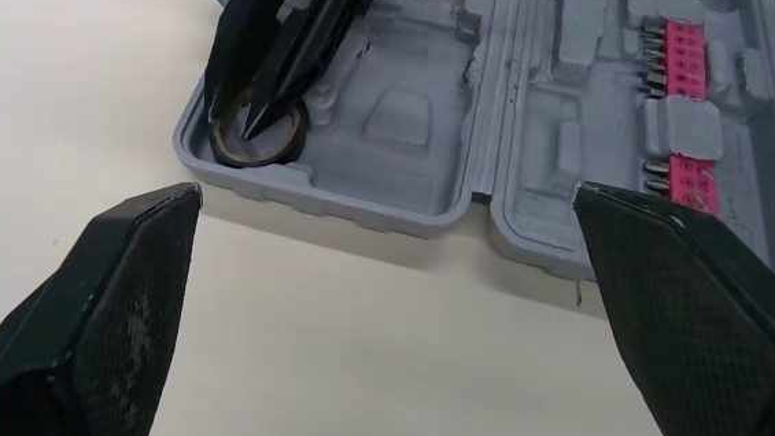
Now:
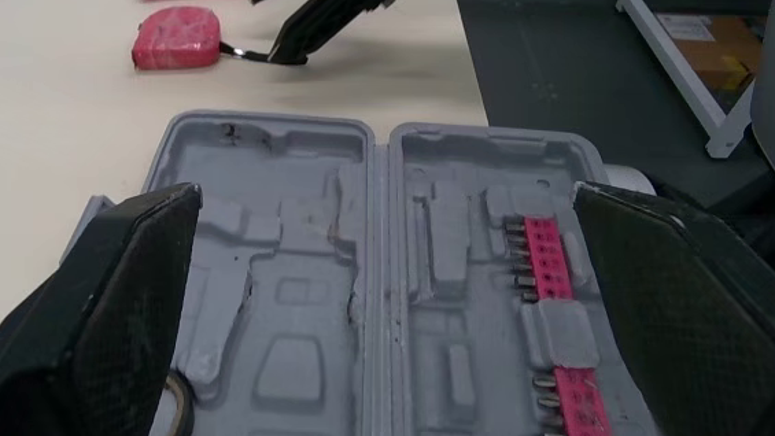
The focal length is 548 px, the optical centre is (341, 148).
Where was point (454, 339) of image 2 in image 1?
[567, 119]
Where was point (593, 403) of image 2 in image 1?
[706, 191]
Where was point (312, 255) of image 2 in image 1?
[433, 25]
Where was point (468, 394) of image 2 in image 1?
[574, 164]
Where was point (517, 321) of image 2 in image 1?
[638, 114]
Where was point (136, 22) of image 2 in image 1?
out of view
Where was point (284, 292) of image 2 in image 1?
[402, 52]
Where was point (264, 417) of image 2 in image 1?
[370, 149]
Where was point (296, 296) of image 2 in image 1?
[413, 58]
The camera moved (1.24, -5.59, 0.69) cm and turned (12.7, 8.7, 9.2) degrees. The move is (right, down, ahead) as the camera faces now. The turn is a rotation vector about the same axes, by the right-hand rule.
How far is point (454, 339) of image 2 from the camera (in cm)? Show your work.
In image 1: (567, 119)
Lens distortion: small
Without the rotation = (567, 119) rotated by (-12.7, -8.7, -9.2) degrees = (478, 211)
Parallax in y = 211 - 339 = -128 px
Pixels from centre = 211 - 148 = 63 px
Depth = (focal length * move down - pixels from centre * move ahead) / parallax = (548 * (-5.59) - 63 * 0.69) / (-128) = (-3063.32 - 43.47) / (-128) = -3106.79 / (-128) = 24.3 cm
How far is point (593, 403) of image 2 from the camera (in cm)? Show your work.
In image 1: (706, 191)
Lens distortion: small
Without the rotation = (706, 191) rotated by (-12.7, -8.7, -9.2) degrees = (616, 257)
Parallax in y = 257 - 403 = -146 px
Pixels from centre = 257 - 148 = 109 px
Depth = (focal length * move down - pixels from centre * move ahead) / parallax = (548 * (-5.59) - 109 * 0.69) / (-146) = (-3063.32 - 75.21) / (-146) = -3138.53 / (-146) = 21.5 cm
